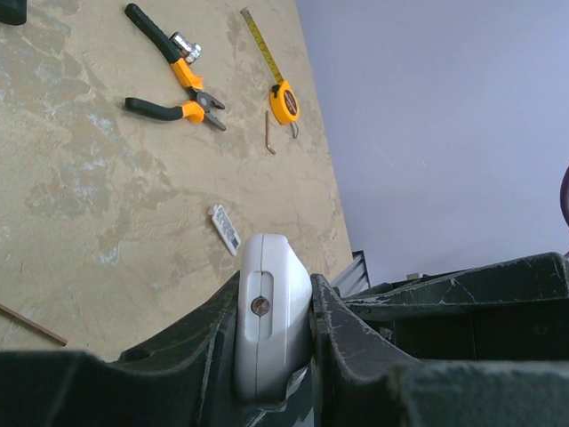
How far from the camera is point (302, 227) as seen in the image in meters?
0.587

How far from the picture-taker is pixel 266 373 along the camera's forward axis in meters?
0.097

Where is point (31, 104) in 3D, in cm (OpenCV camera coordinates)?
(-16.1, -6.9, 24.9)

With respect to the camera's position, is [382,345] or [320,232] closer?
[382,345]

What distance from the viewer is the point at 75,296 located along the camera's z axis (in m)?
0.251

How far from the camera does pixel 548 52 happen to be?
630 mm

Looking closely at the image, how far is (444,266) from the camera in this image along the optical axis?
2.471ft

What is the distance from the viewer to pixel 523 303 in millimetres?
169

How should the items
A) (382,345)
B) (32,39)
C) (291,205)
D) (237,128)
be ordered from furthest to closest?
1. (291,205)
2. (237,128)
3. (32,39)
4. (382,345)

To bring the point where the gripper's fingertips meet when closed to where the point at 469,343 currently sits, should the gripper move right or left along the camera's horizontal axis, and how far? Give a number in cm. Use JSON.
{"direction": "right", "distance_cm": 9.3}

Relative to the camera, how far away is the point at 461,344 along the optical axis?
0.608 ft

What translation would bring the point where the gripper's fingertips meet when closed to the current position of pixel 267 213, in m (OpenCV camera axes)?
(-0.021, -0.025, 0.346)

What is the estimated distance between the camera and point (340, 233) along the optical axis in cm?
73.6

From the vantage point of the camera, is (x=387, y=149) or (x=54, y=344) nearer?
(x=54, y=344)

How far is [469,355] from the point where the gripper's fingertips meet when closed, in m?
0.108

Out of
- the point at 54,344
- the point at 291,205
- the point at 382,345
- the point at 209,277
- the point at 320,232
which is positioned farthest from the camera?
the point at 320,232

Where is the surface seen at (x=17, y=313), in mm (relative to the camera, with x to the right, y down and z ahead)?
(-150, 56, 219)

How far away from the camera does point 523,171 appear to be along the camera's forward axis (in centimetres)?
67.0

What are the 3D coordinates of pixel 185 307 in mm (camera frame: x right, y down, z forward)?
(-86, 82, 336)

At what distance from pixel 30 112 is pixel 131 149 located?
3.04 inches

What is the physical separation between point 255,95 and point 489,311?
1.409 ft

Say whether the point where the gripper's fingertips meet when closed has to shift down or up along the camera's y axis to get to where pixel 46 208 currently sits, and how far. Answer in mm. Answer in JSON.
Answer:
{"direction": "up", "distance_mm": 29}

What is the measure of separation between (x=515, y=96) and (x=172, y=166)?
62.1 cm

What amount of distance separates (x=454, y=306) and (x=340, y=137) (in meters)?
0.665

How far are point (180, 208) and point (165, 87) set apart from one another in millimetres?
116

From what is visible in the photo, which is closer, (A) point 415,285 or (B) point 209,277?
(A) point 415,285

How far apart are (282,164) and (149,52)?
0.822ft
